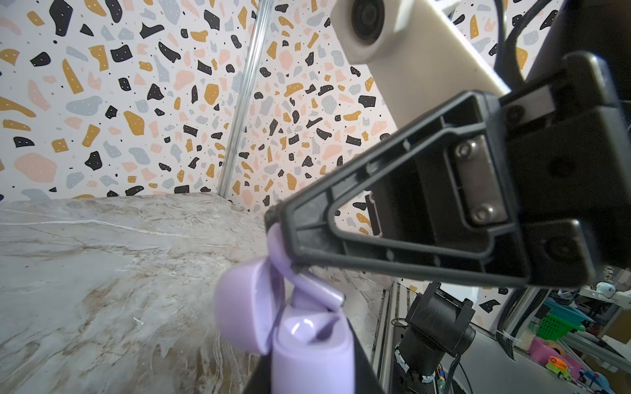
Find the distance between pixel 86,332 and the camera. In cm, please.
Estimated at 26.8 cm.
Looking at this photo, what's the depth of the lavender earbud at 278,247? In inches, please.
It's about 2.7 in away.
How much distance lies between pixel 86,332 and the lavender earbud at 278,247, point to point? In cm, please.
About 35.4 cm.
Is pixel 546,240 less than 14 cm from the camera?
yes
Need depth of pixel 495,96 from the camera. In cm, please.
About 8.5 cm.
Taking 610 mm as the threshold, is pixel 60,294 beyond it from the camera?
no
